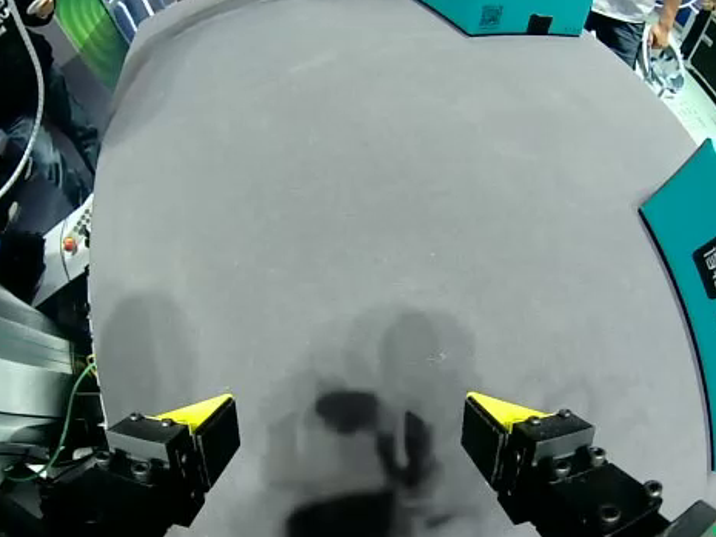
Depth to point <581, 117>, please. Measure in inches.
13.0in
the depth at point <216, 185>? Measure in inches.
12.5in
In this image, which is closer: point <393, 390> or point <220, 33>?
point <393, 390>
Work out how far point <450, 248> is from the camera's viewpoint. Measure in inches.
10.7in
